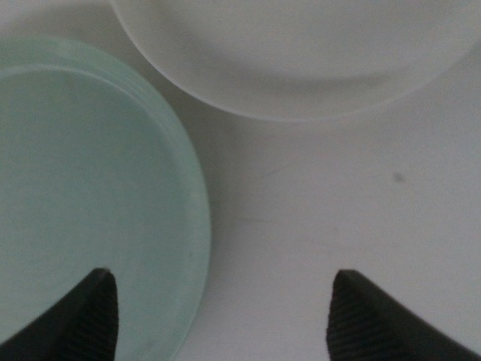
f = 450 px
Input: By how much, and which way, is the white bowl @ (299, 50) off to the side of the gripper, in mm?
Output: 39 mm right
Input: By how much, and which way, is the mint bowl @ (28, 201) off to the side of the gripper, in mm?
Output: 95 mm left
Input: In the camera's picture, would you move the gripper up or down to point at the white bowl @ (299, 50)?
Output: up
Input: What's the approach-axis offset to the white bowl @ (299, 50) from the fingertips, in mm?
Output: 117 mm
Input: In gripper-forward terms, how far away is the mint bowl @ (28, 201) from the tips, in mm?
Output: 116 mm
